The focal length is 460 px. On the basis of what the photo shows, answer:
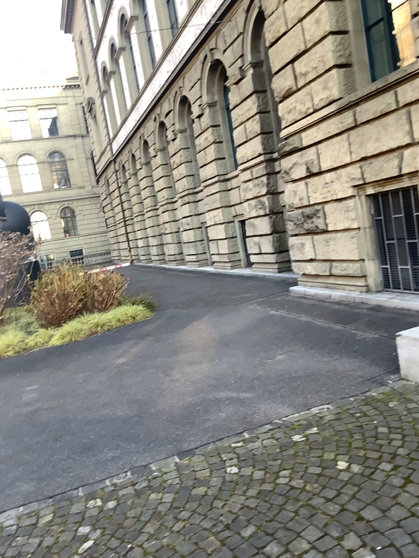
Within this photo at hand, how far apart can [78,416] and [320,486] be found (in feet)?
8.77

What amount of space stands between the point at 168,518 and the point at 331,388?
2047 mm

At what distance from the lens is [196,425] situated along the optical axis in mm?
3920

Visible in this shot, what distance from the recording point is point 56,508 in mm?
3029

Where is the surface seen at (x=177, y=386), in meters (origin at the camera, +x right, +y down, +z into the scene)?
(-0.34, 1.22, 4.98)

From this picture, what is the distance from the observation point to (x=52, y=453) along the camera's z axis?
3.86 m

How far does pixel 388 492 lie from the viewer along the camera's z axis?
8.36 feet

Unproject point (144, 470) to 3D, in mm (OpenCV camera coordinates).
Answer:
(-460, 1414, 3295)

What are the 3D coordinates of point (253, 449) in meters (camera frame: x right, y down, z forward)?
(0.32, 1.27, 3.32)

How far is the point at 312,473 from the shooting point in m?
2.87

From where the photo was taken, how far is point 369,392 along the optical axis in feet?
12.7

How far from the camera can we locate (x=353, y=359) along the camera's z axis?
4672 millimetres

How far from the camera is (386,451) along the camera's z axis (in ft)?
9.75

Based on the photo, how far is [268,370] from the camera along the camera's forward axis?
195 inches

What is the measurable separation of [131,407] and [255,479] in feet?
6.39
